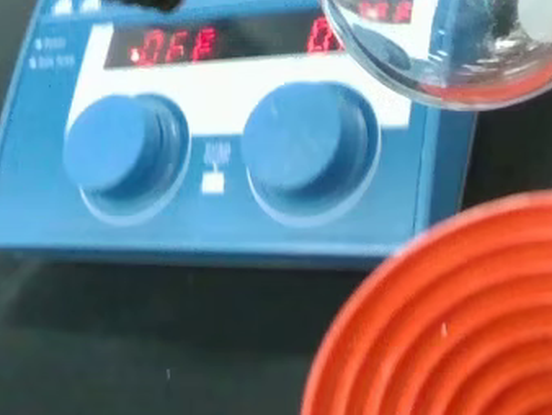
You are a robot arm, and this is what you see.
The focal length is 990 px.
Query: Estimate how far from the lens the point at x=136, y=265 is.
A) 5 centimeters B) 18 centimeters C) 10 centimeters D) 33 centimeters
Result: D) 33 centimeters
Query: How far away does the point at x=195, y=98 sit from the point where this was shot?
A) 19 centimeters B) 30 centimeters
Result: B) 30 centimeters
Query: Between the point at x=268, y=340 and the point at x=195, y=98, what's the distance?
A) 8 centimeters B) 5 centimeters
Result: A) 8 centimeters
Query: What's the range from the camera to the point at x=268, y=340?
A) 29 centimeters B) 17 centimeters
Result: A) 29 centimeters
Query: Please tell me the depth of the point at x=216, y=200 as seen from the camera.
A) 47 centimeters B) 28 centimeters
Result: B) 28 centimeters
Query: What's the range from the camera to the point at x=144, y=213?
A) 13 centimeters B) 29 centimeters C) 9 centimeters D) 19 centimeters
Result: B) 29 centimeters
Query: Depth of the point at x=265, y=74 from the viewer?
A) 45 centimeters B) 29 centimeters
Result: B) 29 centimeters
